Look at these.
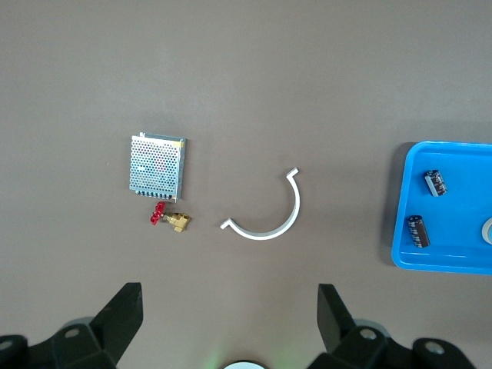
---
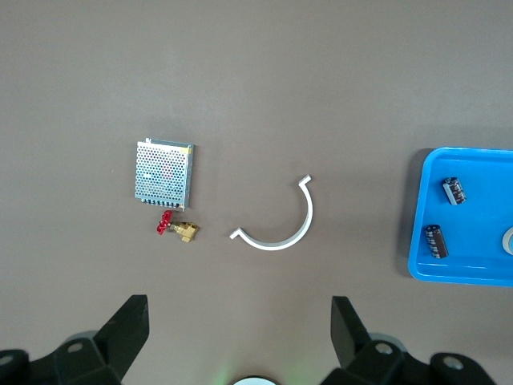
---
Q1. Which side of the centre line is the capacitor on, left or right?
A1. right

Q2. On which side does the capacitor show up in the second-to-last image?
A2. right

